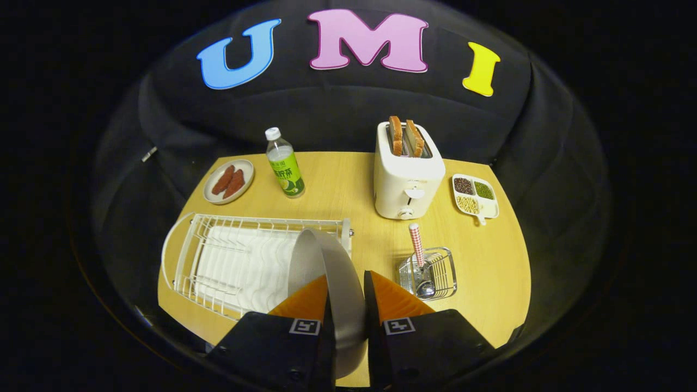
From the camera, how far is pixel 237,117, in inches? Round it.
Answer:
~19 in
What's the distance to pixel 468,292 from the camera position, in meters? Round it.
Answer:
~0.28 m
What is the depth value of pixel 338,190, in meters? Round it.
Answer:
~0.46 m
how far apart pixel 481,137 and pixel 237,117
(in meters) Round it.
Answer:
~0.98 m
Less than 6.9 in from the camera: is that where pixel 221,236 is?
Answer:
no
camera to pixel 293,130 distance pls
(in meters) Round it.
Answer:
~0.55 m
